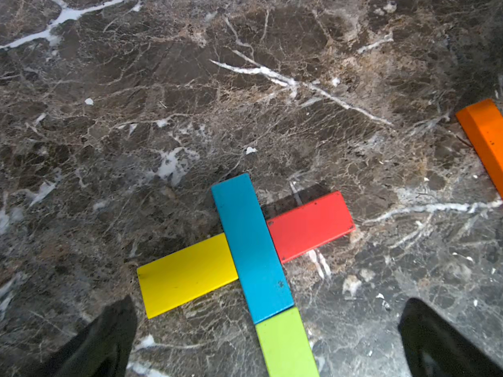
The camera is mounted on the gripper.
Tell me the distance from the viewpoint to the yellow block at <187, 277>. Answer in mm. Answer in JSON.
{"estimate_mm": 177}

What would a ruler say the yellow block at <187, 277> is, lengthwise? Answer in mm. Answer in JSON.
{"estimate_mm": 59}

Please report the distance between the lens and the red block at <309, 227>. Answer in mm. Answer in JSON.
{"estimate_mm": 194}

